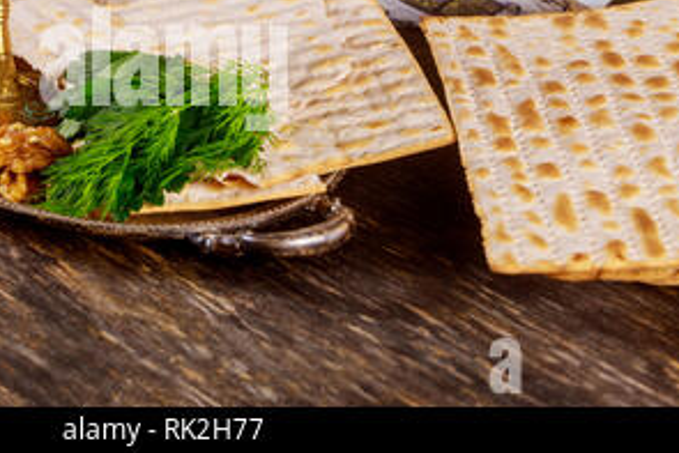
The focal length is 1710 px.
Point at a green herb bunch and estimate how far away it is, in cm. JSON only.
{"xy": [150, 129], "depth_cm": 66.7}
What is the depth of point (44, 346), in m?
0.623
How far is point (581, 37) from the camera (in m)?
0.751
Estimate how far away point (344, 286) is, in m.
0.655
